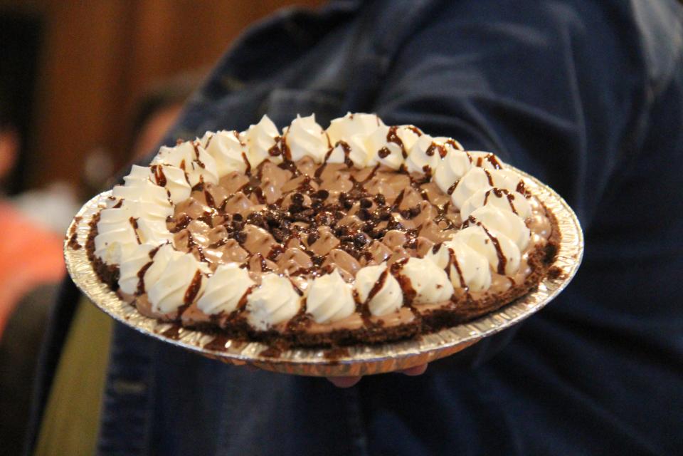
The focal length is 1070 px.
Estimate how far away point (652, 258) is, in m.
0.70
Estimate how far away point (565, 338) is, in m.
0.69
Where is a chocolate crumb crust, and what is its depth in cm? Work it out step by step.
Pixel: (324, 228)
Endpoints: (89, 235), (551, 256)
Span in the image = sqrt((551 - 89)**2 + (256 - 235)**2) = 462 px
Real span ~ 23.1 cm
Depth = focal length * real span / span in the image = 1070 * 23.1 / 462 = 53.5 cm
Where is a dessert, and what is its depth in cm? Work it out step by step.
Pixel: (321, 234)
Endpoints: (89, 234), (556, 231)
Span in the image = sqrt((556 - 89)**2 + (234 - 231)**2) = 467 px
Real span ~ 23.0 cm
Depth = focal length * real span / span in the image = 1070 * 23.0 / 467 = 52.7 cm
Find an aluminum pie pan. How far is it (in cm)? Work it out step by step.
Pixel: (352, 354)
Endpoints: (99, 308), (558, 293)
Span in the image = sqrt((558 - 99)**2 + (308 - 293)**2) = 459 px
Real span ~ 21.0 cm
Depth = focal length * real span / span in the image = 1070 * 21.0 / 459 = 49.0 cm
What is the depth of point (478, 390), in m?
0.66
